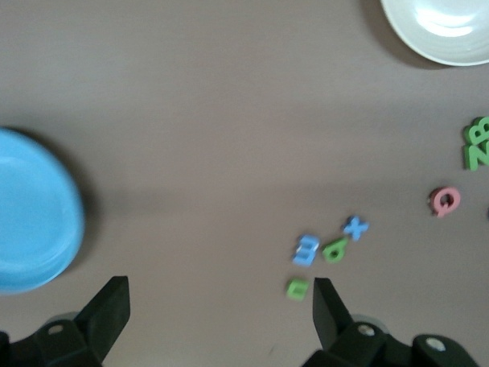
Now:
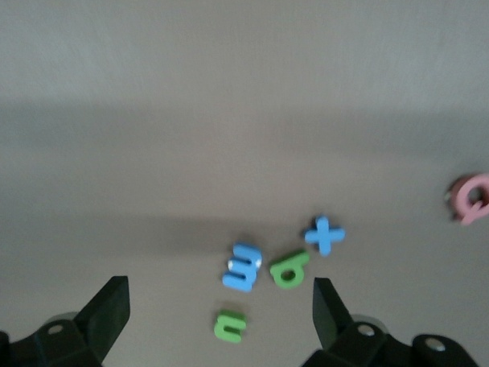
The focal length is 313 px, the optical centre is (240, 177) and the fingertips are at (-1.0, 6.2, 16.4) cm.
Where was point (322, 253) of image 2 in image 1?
[354, 239]
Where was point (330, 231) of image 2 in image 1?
[359, 225]
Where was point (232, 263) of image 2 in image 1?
[300, 248]
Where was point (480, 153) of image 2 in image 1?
[445, 174]
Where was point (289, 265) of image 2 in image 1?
[334, 247]
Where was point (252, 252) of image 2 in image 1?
[312, 240]
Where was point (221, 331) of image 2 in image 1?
[291, 292]
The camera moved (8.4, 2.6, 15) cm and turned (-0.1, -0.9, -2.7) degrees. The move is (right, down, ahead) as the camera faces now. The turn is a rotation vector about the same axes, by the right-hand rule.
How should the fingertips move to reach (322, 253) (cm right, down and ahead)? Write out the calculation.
In image 1: (354, 239)
Lens distortion: small, but there's too little parallax to triangulate reliably
Estimated depth ~ 23.7 cm
Right of the camera = (x - centre x) * depth / focal length = (322 - 240) * 23.7 / 313 = 6.2 cm
Down from the camera = (y - centre y) * depth / focal length = (253 - 177) * 23.7 / 313 = 5.8 cm
From the fingertips = (right, down, depth) - fingertips = (6.2, 5.8, 23.7) - (-1.0, 6.2, 16.4) = (7.2, -0.4, 7.3) cm
Between the fingers? no
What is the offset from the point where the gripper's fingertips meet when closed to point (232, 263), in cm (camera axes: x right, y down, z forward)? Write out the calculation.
In image 1: (300, 248)
Lens distortion: small
Without the rotation = (300, 248) rotated by (0.1, 0.9, 2.7) degrees = (302, 251)
Disparity in x = 302 - 232 = 70 px
Pixels from centre = 302 - 240 = 62 px
Depth = (focal length * move right - pixels from centre * move ahead) / disparity = (313 * 8.4 - 62 * 15) / 70 = (2629.2 - 930) / 70 = 1699.2 / 70 = 24.3 cm
Right of the camera = (x - centre x) * depth / focal length = (232 - 240) * 24.3 / 313 = -0.6 cm
Down from the camera = (y - centre y) * depth / focal length = (263 - 177) * 24.3 / 313 = 6.7 cm
From the fingertips = (right, down, depth) - fingertips = (-0.6, 6.7, 24.3) - (-1.0, 6.2, 16.4) = (0.4, 0.5, 7.9) cm
Between the fingers? no
